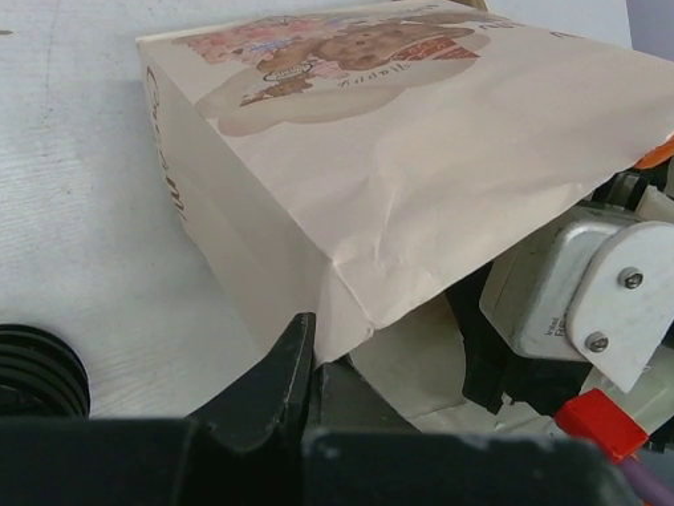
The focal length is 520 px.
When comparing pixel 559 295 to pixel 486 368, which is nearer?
pixel 559 295

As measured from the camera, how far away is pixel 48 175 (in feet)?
1.09

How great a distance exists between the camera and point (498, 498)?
0.098 feet

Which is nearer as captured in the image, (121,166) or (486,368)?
(486,368)

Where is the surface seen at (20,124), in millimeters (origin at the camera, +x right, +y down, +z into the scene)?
(-198, -80, 324)

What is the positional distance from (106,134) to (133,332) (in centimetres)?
13.5

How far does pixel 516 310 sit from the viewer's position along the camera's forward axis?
14.3 centimetres

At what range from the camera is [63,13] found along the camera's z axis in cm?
33.8

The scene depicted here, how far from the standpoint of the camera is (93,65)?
1.138 feet

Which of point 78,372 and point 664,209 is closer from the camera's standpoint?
point 664,209

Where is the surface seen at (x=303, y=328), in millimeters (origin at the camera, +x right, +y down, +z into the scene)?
(-8, 18, 126)

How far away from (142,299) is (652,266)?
1.036 ft

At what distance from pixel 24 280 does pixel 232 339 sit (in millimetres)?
145

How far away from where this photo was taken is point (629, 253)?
0.13 m

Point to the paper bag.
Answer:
(443, 170)

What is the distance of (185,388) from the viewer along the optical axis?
14.78 inches

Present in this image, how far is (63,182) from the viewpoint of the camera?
1.103 feet
